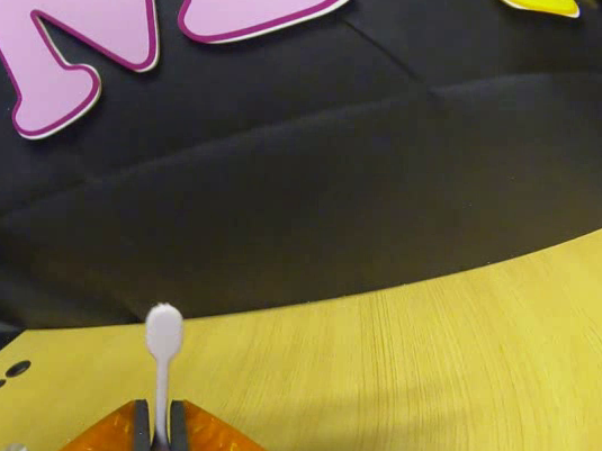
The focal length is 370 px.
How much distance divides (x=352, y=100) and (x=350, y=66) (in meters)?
0.033

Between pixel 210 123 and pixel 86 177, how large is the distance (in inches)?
5.91

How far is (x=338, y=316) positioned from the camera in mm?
393

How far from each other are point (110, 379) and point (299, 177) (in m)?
0.348

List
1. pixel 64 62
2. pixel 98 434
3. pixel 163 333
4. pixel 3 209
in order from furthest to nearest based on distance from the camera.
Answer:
pixel 3 209
pixel 64 62
pixel 163 333
pixel 98 434

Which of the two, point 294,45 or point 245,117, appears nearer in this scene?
point 294,45

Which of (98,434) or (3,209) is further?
(3,209)

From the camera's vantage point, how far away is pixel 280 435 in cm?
24.6

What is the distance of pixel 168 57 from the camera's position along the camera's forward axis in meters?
0.269

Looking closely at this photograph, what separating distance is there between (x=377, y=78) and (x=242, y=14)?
126 millimetres

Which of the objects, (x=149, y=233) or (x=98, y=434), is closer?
(x=98, y=434)

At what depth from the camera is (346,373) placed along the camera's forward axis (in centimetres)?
30.4

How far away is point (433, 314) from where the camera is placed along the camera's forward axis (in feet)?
1.145

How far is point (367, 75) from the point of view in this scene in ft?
0.944

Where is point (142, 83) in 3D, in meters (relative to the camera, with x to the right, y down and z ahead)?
(-0.129, -0.148, 0.278)

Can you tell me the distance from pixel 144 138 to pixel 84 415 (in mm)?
352

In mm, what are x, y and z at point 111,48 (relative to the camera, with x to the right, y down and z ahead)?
(-148, -187, 257)

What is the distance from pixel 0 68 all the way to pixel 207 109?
0.762ft

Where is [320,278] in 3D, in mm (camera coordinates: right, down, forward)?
(23, 64, 399)

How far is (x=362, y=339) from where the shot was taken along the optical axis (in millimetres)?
346

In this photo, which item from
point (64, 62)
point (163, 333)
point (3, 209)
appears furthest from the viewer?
point (3, 209)

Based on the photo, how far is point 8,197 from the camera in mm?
323

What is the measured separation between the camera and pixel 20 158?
300 millimetres
